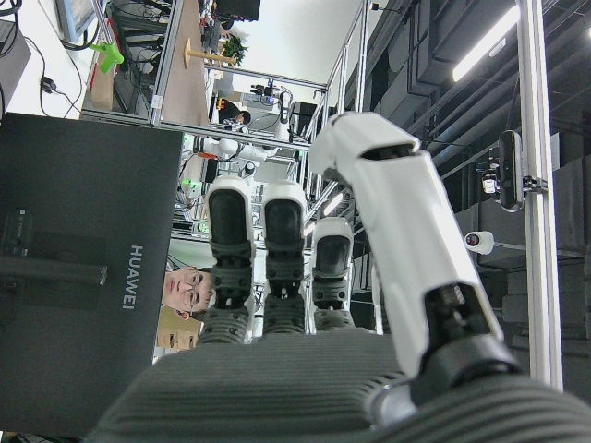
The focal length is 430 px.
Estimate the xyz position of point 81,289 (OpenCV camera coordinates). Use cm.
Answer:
(-35.8, 10.8, 71.2)

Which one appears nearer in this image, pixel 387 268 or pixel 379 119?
pixel 387 268

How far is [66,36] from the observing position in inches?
44.96

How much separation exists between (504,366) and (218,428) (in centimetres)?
7.2

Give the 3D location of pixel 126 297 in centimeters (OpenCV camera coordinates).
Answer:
(-28.5, 12.3, 71.9)

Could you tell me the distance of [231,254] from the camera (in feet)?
0.610

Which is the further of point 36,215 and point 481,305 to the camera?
point 36,215

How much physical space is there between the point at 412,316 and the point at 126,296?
2.274ft

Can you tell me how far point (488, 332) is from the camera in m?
0.105

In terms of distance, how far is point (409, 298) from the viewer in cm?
11.1

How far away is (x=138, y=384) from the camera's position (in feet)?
0.401

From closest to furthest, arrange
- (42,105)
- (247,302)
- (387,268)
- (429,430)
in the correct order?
(429,430)
(387,268)
(247,302)
(42,105)

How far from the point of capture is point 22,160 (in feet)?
2.425

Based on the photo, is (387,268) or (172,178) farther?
(172,178)

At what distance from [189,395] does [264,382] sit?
0.020 m

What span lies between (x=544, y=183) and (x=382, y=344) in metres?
0.632

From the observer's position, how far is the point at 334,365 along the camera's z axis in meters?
0.127

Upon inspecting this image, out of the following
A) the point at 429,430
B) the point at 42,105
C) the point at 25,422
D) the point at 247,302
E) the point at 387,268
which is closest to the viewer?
the point at 429,430

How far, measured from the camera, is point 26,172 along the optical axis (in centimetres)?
73.6

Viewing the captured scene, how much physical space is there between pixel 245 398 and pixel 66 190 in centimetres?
73.6

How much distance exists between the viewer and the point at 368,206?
0.419 ft

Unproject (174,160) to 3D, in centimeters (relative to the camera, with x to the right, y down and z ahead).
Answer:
(-21.9, -11.5, 76.5)

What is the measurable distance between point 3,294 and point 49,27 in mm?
720
